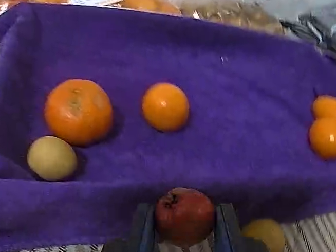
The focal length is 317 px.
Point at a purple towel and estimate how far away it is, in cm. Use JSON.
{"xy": [240, 79], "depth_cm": 30.3}
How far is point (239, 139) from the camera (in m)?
0.233
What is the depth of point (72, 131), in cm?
16.9
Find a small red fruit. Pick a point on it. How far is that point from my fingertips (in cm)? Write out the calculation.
Where the fingertips would meet: at (183, 214), depth ≈ 13.1 cm
Small red fruit: at (185, 216), depth ≈ 11.1 cm
Ahead = object depth − fingertip depth = 11.1 − 13.1 = -2.0 cm
Right of the fingertips ≈ 0.1 cm
Down from the fingertips ≈ -0.5 cm
Straight-line distance = √(ahead² + right² + down²) = √((-2.0)² + 0.1² + (-0.5)²) = 2.1 cm
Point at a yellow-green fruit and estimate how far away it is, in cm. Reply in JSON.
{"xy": [52, 157], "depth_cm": 14.8}
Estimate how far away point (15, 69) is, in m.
0.183
